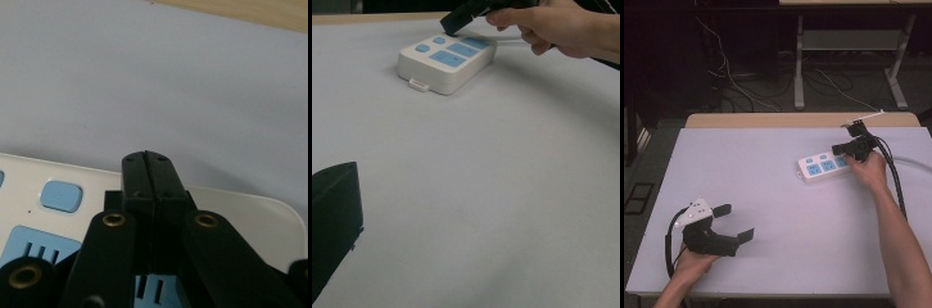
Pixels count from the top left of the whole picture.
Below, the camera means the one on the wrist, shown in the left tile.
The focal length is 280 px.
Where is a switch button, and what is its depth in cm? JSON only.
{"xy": [61, 195], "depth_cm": 11.8}
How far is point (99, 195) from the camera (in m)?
0.11
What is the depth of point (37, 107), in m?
0.18
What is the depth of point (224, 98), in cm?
14.8
